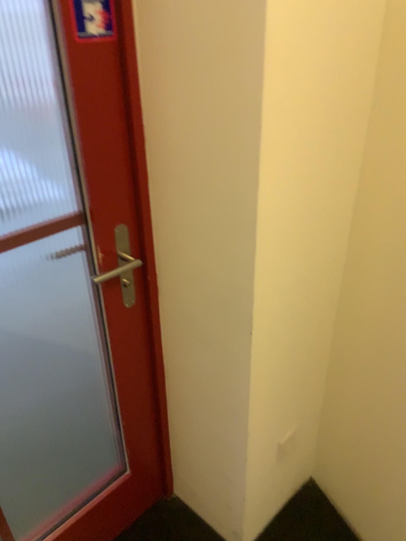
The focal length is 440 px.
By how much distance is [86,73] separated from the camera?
2.80 feet

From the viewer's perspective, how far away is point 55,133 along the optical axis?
170cm

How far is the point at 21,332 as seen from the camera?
235cm

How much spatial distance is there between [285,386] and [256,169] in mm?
682

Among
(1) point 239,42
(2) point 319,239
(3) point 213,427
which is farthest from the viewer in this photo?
(3) point 213,427

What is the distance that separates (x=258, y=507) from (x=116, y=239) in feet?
3.07

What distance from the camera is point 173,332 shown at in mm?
1190

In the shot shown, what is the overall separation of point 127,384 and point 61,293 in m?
1.00

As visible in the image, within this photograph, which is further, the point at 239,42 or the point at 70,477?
the point at 70,477

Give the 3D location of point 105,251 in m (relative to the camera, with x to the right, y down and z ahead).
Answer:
(-0.22, -0.03, 1.03)

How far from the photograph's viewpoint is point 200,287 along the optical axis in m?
1.03

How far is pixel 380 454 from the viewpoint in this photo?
1232mm

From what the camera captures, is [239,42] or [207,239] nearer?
[239,42]

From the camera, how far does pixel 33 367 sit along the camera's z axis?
2184 millimetres

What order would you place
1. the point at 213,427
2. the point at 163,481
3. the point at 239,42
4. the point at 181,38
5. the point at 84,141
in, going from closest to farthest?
the point at 239,42
the point at 181,38
the point at 84,141
the point at 213,427
the point at 163,481

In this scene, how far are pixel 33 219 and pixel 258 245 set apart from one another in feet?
4.44

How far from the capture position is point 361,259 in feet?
3.72

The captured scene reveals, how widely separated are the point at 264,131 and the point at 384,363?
2.33ft

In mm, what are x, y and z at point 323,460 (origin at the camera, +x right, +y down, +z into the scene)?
(421, 680, 1542)

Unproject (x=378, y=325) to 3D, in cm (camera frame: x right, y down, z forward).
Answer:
(45, 15, 113)

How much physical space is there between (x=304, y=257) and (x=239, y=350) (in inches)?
10.5

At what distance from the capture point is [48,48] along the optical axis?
0.82m

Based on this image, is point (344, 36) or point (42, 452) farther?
point (42, 452)
